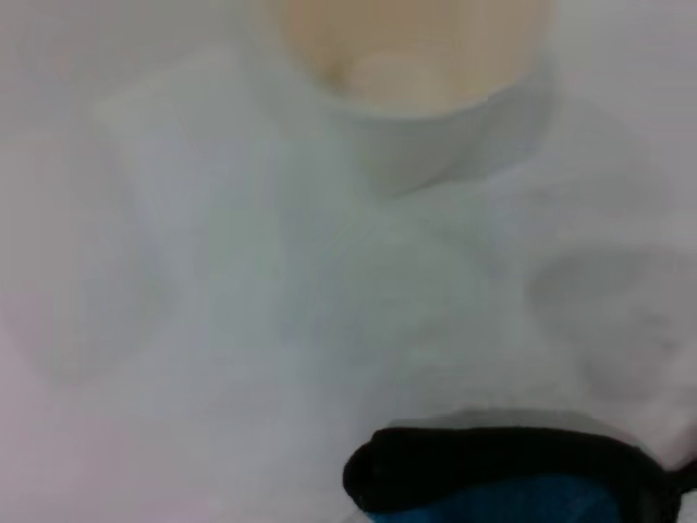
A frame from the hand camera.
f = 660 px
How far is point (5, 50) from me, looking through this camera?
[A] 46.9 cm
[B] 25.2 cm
B
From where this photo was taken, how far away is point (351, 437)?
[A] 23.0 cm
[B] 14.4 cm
A
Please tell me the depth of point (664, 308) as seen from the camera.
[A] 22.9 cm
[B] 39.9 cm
A
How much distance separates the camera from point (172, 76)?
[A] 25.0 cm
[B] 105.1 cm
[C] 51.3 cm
A
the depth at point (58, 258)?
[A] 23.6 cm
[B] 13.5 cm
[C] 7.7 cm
A
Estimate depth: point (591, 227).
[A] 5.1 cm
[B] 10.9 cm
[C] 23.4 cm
C
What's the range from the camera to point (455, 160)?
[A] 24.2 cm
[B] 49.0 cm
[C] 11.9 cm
A
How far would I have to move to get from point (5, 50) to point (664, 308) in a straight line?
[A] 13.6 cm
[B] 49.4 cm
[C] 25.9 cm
C
